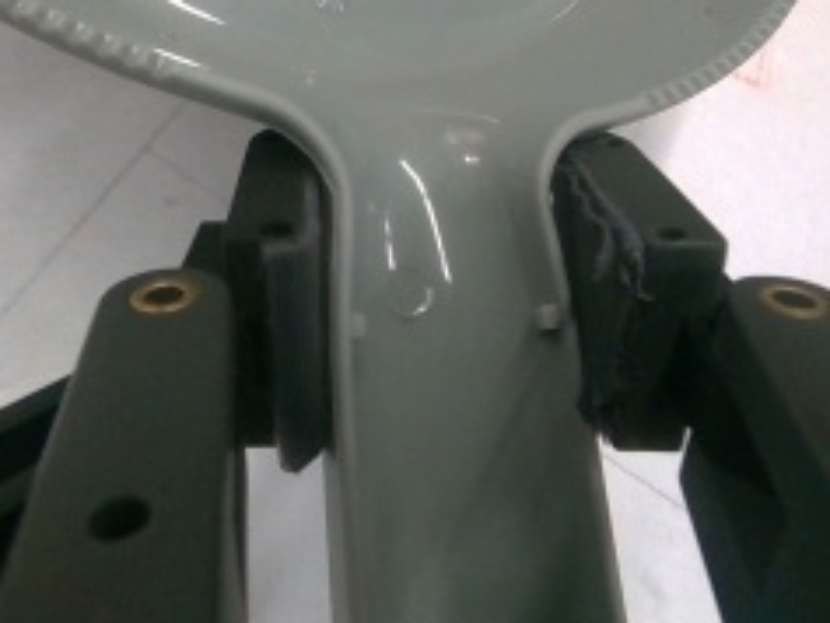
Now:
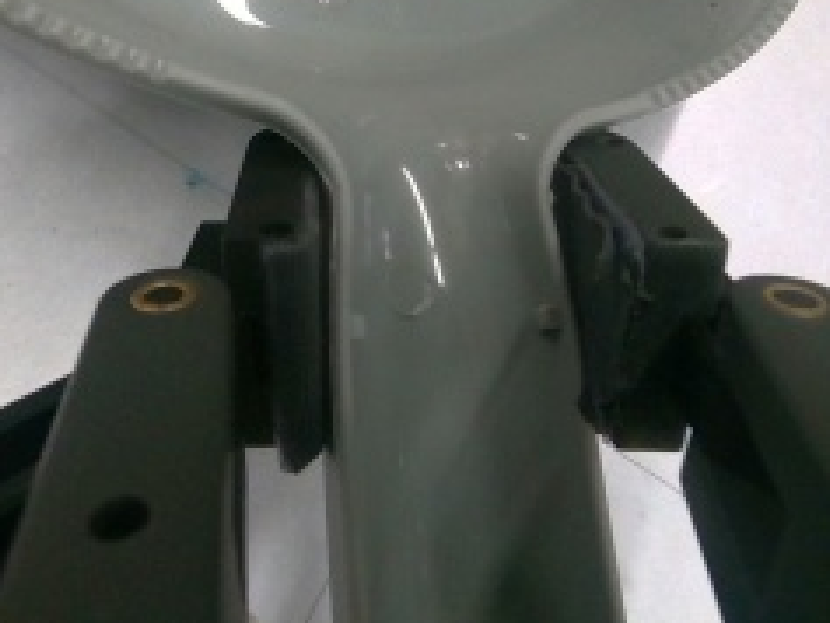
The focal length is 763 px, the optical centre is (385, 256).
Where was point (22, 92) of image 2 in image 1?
[193, 204]
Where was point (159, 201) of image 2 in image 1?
hidden
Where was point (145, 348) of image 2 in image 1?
on the gripper
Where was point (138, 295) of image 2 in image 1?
on the gripper
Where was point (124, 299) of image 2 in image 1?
on the gripper
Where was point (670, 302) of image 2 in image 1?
on the gripper
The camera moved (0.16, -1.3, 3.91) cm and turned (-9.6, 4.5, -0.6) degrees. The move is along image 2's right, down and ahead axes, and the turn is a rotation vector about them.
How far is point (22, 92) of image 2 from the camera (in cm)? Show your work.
In image 1: (193, 204)
Lens distortion: small
Corrected for the turn = (193, 204) rotated by (9.6, -4.5, 0.6) degrees = (123, 67)
Disparity in x = 123 - 22 = 101 px
Pixels from centre = 123 - 385 = -262 px
Depth = (focal length * move right - pixels from centre * move ahead) / disparity = (763 * 0.16 - (-262) * 3.91) / 101 = (122.08 - (-1024.42)) / 101 = 1146.5 / 101 = 11.4 cm
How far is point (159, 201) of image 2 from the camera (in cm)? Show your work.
In image 1: hidden, so can't triangulate
Estimated depth ~ 11.5 cm
